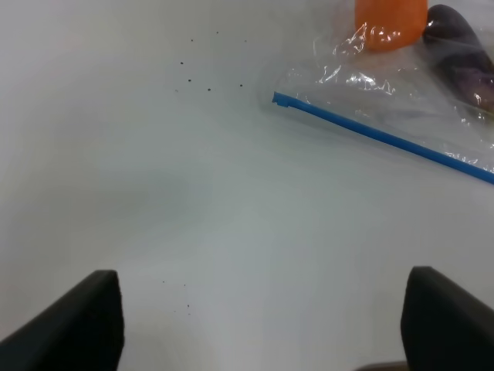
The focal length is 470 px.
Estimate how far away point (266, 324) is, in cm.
39.5
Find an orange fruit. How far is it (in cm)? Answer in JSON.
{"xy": [391, 25], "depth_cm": 48.8}
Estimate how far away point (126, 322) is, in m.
0.390
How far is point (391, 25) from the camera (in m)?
0.488
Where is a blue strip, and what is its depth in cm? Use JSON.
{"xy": [283, 100], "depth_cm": 47.8}
